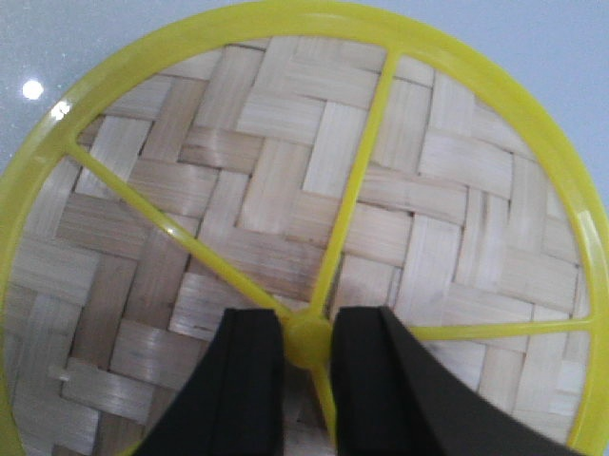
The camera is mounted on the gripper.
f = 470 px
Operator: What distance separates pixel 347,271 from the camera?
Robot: Roughly 13.5 centimeters.
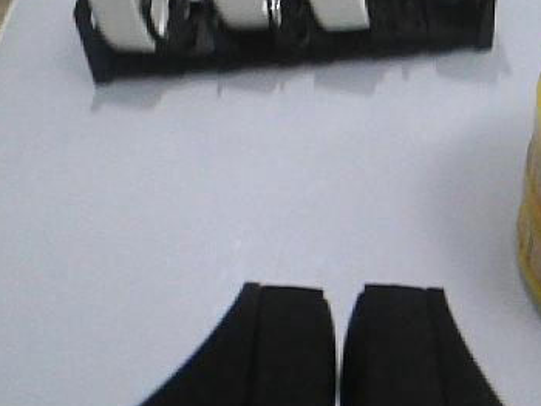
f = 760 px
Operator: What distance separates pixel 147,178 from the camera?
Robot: Roughly 67.2 centimeters.
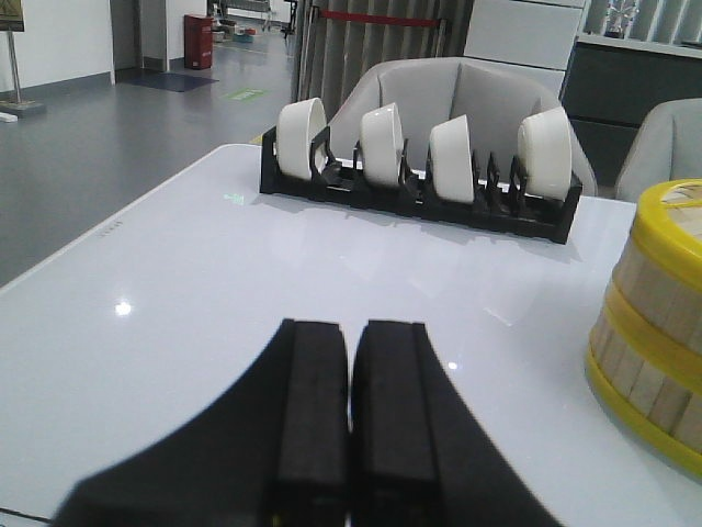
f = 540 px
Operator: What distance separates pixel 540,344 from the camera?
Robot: Roughly 46.7 centimeters.
